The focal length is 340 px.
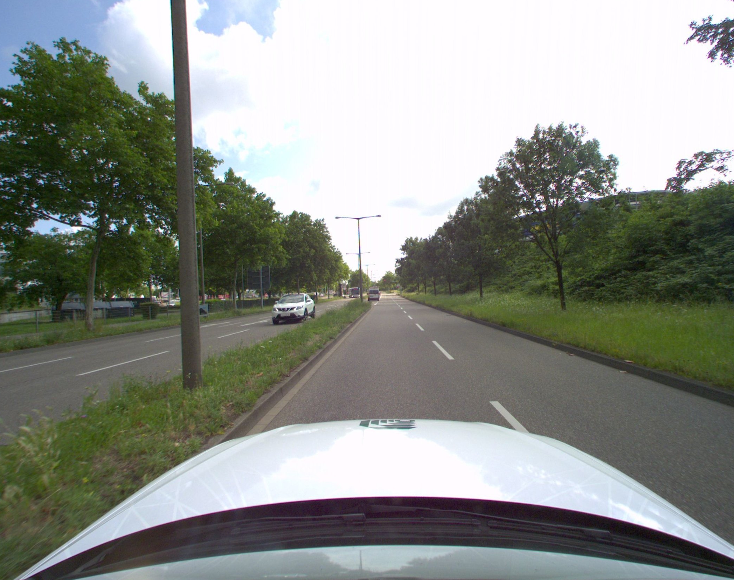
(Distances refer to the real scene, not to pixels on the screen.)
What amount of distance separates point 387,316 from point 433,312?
17.8ft

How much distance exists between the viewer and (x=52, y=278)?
31393mm

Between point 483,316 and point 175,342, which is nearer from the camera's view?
point 175,342

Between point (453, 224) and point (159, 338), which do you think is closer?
point (159, 338)

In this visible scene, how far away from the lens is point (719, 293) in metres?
11.0

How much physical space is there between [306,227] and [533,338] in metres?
50.4

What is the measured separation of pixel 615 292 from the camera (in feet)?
51.8

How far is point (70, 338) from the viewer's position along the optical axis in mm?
14277

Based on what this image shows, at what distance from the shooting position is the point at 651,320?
9.60 m

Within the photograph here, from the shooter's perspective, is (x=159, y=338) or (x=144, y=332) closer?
(x=159, y=338)

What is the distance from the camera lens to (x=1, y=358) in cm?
1156

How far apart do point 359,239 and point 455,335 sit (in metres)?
29.6

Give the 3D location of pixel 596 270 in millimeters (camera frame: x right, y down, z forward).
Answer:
(13806, -1133, 19709)

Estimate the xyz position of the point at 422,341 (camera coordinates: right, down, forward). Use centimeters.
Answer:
(176, 158, 1048)

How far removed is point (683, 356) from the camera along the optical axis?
5.71 metres

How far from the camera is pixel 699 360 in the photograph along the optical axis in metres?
5.51

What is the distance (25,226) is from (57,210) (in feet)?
4.69

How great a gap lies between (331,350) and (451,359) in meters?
3.24

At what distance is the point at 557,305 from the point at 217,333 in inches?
684

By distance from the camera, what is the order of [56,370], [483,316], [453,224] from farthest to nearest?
1. [453,224]
2. [483,316]
3. [56,370]

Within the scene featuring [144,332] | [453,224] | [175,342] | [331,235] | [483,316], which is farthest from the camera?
[331,235]

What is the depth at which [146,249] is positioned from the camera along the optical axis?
22.1 meters

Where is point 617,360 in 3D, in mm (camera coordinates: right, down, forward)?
(4904, 1373, 6414)
